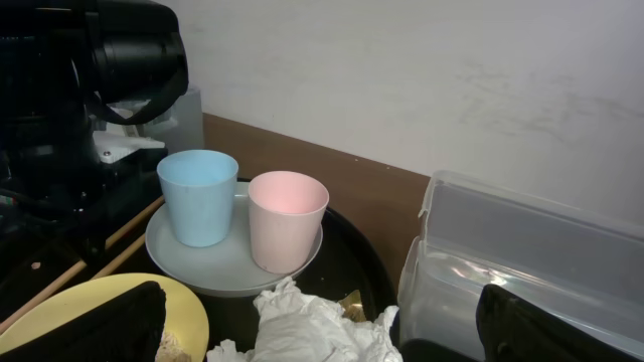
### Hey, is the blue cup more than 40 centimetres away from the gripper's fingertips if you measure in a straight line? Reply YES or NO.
NO.

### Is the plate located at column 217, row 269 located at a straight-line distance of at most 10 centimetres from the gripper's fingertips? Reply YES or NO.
NO.

